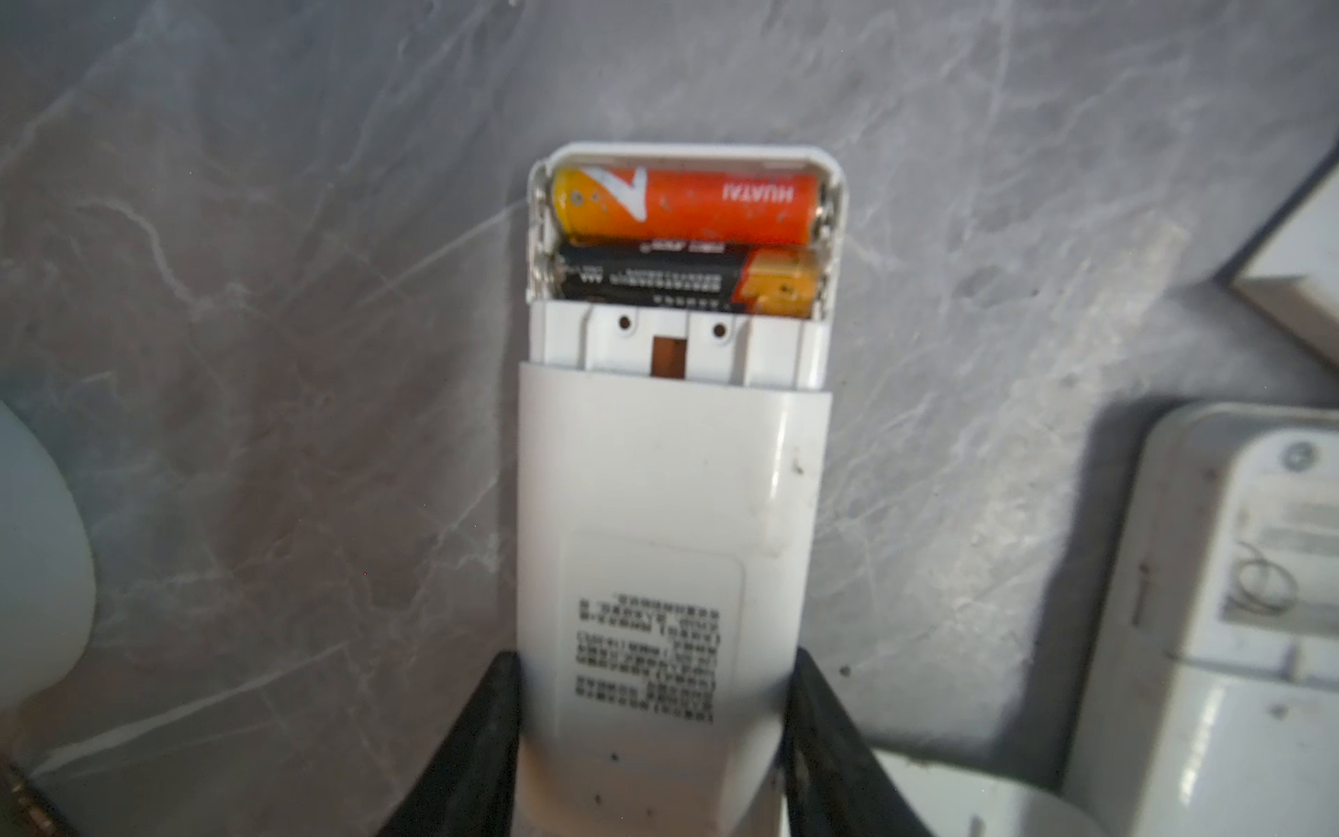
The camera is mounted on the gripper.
In the real world, the longest dimension of the black-and-gold battery at pixel (662, 274) is about 0.04m.
The distance from the black-and-gold battery at pixel (662, 274) to the orange-red battery at pixel (644, 204) is 0.01m.
The object referred to as the orange-red battery at pixel (644, 204) is roughly 0.04m long.
